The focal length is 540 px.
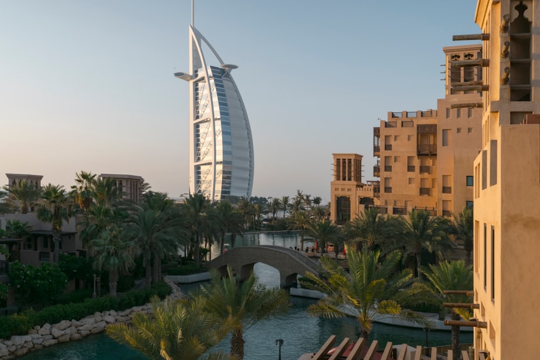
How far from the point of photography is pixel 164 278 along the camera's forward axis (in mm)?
43524

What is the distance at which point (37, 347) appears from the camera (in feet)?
87.6

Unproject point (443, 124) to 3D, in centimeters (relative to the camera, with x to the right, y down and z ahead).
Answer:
(1580, -503, 4857)

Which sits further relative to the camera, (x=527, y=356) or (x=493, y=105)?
(x=493, y=105)

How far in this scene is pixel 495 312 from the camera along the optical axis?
9.52 meters

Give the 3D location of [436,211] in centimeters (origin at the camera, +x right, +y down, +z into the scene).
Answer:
(1537, 289, 4945)

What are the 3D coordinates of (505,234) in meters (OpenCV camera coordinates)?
(3.74, 0.86, 8.51)

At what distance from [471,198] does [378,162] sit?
47.1ft

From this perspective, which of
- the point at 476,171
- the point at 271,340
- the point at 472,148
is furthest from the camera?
the point at 472,148

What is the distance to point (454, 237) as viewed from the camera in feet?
140

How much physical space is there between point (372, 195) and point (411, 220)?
27.5 m

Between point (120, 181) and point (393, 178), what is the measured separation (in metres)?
37.5

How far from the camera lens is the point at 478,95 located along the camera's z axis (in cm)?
4797

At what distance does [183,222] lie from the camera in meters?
42.5

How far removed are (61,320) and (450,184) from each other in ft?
112

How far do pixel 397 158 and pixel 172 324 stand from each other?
42.3m

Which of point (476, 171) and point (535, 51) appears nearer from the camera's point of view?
point (535, 51)

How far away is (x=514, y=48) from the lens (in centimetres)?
1239

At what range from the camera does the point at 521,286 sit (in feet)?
27.9

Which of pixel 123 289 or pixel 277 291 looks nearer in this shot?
pixel 277 291

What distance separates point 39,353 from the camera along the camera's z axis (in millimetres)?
26208

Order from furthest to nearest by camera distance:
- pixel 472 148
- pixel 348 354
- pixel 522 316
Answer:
1. pixel 472 148
2. pixel 348 354
3. pixel 522 316

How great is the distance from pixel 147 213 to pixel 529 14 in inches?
1191
